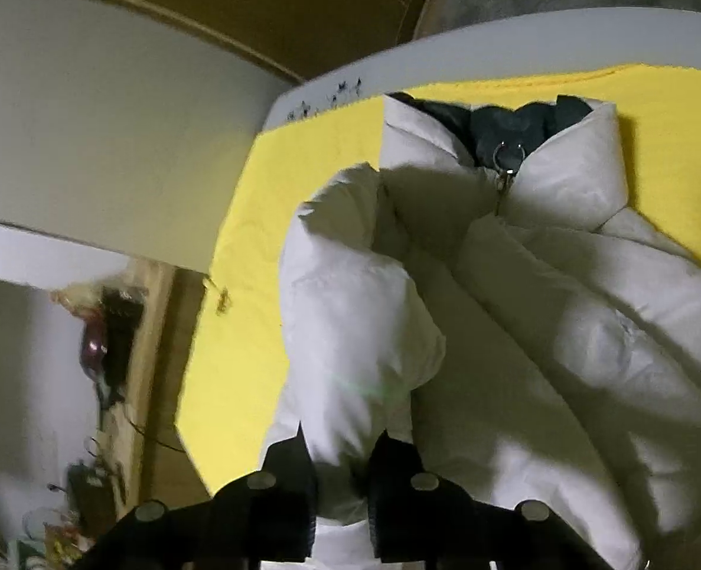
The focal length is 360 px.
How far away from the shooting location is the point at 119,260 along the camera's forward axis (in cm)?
88.1

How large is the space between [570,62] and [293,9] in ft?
2.60

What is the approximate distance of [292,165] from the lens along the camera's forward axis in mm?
577

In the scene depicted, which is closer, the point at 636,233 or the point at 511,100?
the point at 636,233

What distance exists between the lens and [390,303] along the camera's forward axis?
0.09 meters

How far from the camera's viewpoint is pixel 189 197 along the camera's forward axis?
2.316 ft

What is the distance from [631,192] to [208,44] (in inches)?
32.59

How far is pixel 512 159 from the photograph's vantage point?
0.23m

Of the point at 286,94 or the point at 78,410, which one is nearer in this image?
the point at 286,94

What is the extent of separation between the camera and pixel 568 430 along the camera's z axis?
138 millimetres

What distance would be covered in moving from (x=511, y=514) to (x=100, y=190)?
0.77 m

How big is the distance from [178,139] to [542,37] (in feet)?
2.22

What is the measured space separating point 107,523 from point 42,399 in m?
0.52

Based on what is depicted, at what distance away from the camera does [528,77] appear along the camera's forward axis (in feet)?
0.93

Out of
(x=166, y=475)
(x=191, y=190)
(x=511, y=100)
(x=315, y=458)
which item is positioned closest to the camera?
(x=315, y=458)

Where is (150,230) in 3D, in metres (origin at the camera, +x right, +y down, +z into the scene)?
(-0.405, -0.121, 0.664)

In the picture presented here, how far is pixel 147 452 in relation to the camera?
0.82m

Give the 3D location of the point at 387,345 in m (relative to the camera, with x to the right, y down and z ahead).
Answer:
(0.009, 0.015, 0.088)

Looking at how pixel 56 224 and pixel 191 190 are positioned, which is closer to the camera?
pixel 56 224

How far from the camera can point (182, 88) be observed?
640mm

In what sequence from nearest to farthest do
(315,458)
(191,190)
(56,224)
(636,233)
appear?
(315,458)
(636,233)
(56,224)
(191,190)

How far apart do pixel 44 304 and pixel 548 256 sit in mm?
1362

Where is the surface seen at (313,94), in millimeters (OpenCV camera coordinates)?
(-65, -356, 611)
